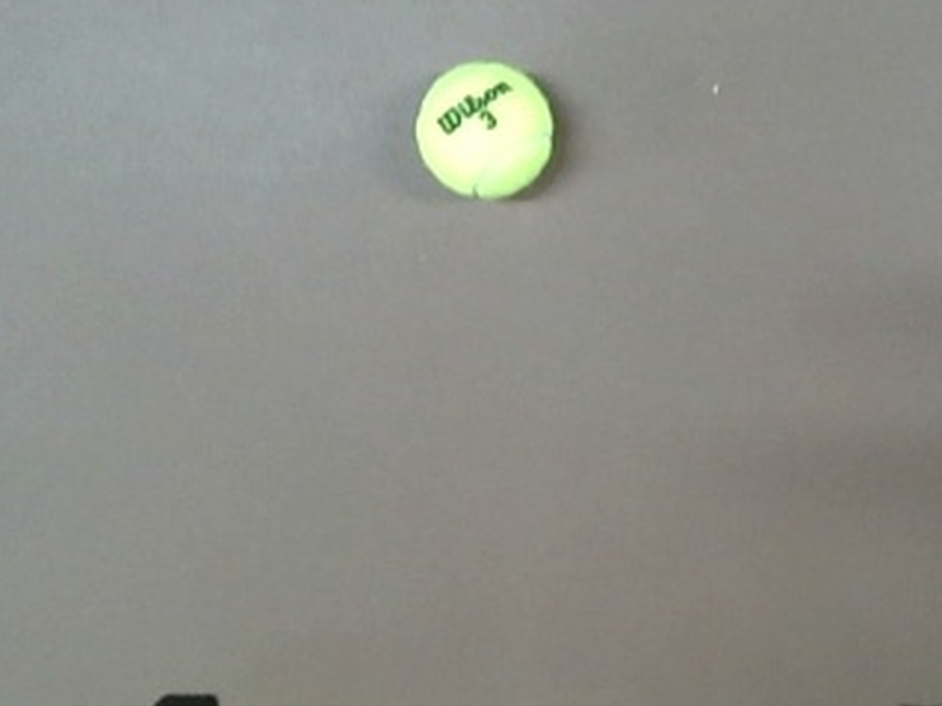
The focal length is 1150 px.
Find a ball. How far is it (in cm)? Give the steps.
Location: (482, 131)
Edges: (417, 129), (550, 129)
Apparent size = 550 - 417 = 133 px
Real size: about 6.7 cm
Depth = focal length * real size / apparent size = 1150 * 6.7 / 133 = 57.9 cm
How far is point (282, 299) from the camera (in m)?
0.639
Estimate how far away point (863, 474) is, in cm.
64.9
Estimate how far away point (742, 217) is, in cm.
62.9
